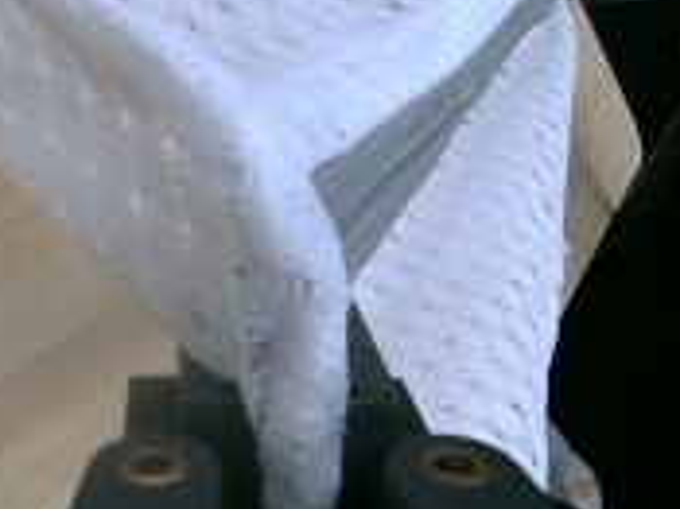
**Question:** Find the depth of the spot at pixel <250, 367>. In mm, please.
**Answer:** The camera is 88mm from the spot at pixel <250, 367>.

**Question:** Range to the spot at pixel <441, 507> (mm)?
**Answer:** It's roughly 67mm from the lens.

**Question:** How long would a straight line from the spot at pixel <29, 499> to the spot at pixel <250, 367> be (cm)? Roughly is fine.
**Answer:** approx 8cm

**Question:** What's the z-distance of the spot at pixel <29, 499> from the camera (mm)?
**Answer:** Somewhere near 143mm.

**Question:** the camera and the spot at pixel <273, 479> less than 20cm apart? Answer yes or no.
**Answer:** yes

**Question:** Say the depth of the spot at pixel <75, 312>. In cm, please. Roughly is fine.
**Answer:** The camera is 16cm from the spot at pixel <75, 312>.

